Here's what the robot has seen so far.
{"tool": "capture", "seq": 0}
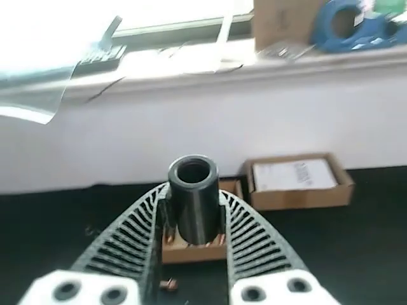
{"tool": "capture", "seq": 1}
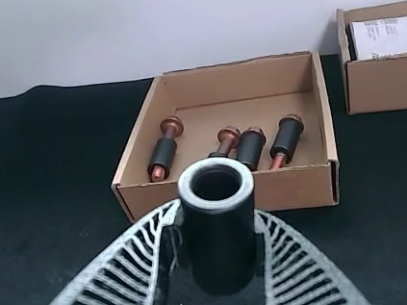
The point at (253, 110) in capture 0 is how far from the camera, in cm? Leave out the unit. 57.7
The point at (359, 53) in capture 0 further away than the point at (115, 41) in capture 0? no
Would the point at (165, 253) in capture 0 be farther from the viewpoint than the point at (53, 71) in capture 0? no
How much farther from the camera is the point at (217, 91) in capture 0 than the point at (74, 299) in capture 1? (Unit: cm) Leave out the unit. 46.6
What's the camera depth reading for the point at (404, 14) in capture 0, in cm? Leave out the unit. 46.0
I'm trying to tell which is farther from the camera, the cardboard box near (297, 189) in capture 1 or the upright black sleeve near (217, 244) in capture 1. cardboard box
